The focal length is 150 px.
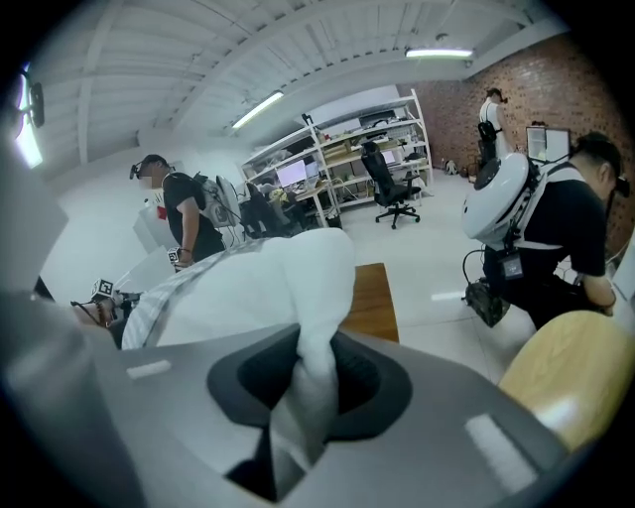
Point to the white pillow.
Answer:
(289,289)

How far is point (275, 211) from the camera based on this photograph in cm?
206.1

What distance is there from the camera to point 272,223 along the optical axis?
2078 mm
